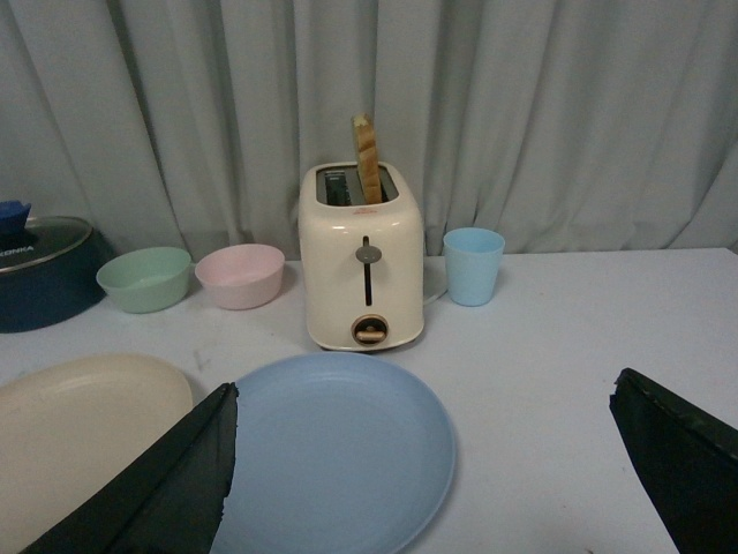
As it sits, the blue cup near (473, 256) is 0.08 m tall.
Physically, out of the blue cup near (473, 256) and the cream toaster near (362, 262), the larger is the cream toaster.
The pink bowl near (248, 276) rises 0.04 m from the table.
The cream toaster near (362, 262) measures 0.12 m across.
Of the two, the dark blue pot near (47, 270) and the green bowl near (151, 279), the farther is the green bowl.
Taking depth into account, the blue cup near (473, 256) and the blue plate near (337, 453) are 0.28 m apart.
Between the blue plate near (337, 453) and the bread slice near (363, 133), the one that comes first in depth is the blue plate.
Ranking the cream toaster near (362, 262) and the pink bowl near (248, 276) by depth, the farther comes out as the pink bowl.
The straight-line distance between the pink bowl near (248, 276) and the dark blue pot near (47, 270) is 0.25 m.
